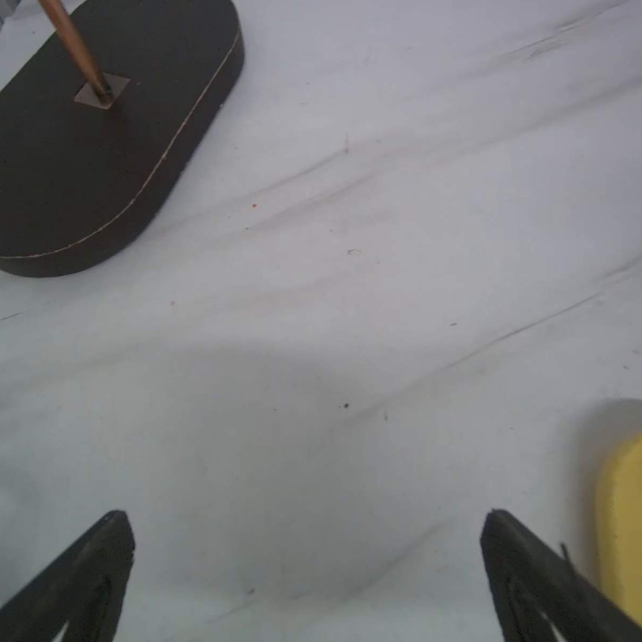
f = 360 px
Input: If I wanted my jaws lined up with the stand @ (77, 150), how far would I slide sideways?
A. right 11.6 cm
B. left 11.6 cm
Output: B.
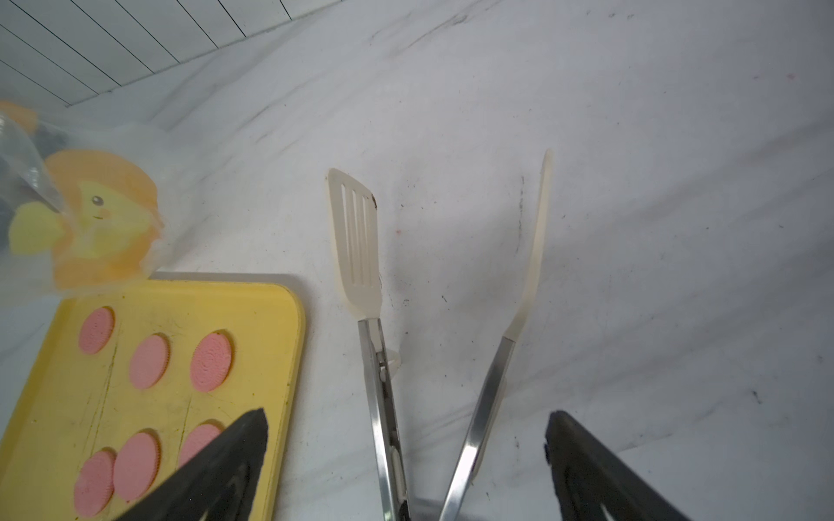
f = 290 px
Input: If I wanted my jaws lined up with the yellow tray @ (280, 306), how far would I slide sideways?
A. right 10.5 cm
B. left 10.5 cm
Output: B.
